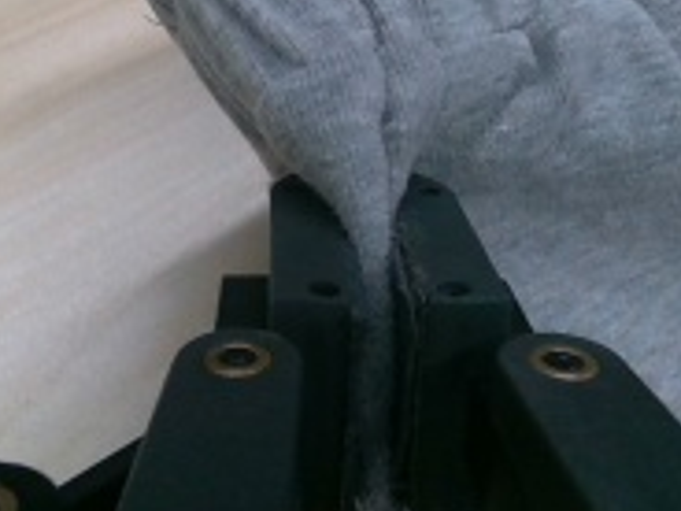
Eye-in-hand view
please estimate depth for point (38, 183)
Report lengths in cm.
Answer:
17.7 cm
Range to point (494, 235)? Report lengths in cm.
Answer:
12.9 cm
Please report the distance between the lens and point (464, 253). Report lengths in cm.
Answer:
9.0 cm
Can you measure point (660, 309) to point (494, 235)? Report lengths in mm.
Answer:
28 mm
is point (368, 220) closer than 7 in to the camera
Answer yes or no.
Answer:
Yes
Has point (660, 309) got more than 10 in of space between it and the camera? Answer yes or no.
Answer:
No
